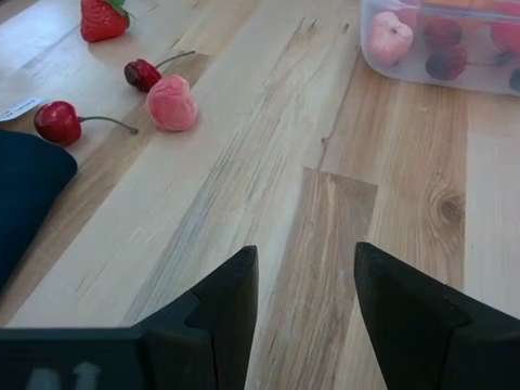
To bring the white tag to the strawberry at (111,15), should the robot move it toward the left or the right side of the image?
Right.
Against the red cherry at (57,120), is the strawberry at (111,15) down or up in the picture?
Up.
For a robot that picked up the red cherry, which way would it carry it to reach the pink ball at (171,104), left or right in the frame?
Right.
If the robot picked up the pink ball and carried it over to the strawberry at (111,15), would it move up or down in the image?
Up.
